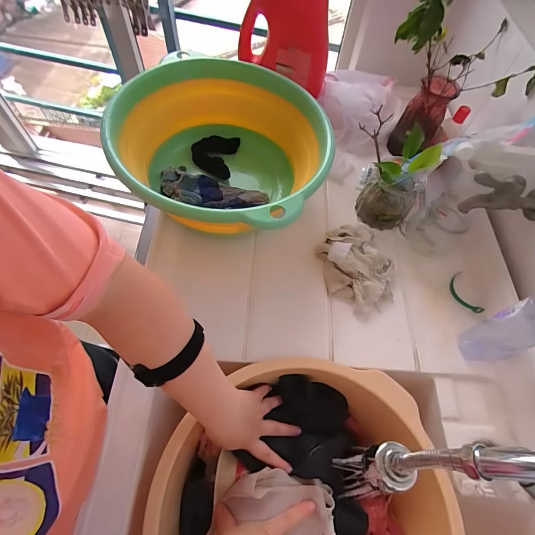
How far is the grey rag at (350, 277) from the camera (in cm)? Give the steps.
Edges: (330, 231), (380, 309)
Real size ≈ 16.0 cm
Size in pixels = √((380 - 330)² + (309 - 231)²) = 93 px
Focal length ≈ 320 px
Distance from the camera = focal length × real size / size in pixels = 320 × 16.0 / 93 = 55.1 cm
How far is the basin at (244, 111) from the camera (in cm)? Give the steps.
Edges: (100, 141), (334, 141)
Real size ≈ 41.3 cm
Size in pixels = 334 - 100 = 234 px
Distance from the camera = focal length × real size / size in pixels = 320 × 41.3 / 234 = 56.5 cm
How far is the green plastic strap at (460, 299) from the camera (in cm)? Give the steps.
Edges: (454, 274), (479, 313)
Real size ≈ 8.1 cm
Size in pixels = √((479 - 454)² + (313 - 274)²) = 46 px
Distance from the camera = focal length × real size / size in pixels = 320 × 8.1 / 46 = 56.3 cm
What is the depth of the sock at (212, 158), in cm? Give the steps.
Edges: (191, 147), (239, 147)
Real size ≈ 9.9 cm
Size in pixels = 239 - 191 = 48 px
Distance from the camera = focal length × real size / size in pixels = 320 × 9.9 / 48 = 66.0 cm
